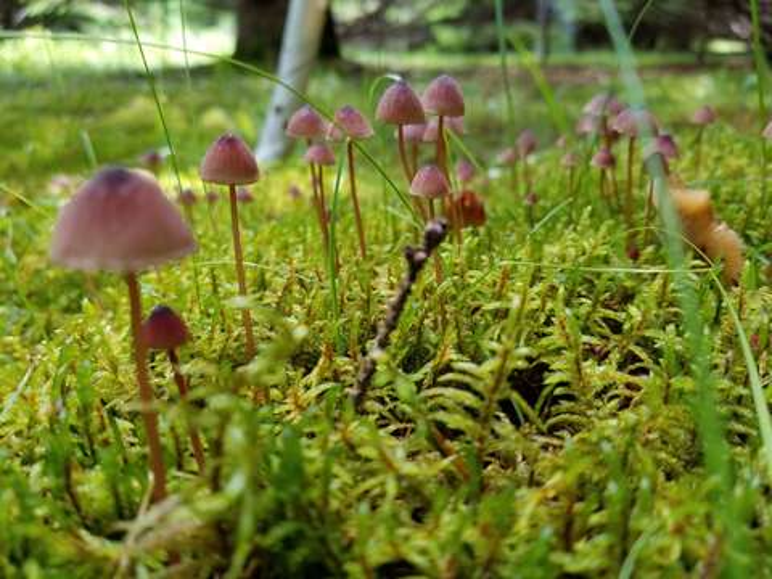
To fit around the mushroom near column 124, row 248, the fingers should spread 1.8 centimetres.
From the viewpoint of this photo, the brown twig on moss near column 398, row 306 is 16.1 centimetres away.
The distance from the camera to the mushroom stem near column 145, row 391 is 15.9 centimetres.
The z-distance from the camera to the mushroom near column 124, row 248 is 14.6 centimetres.
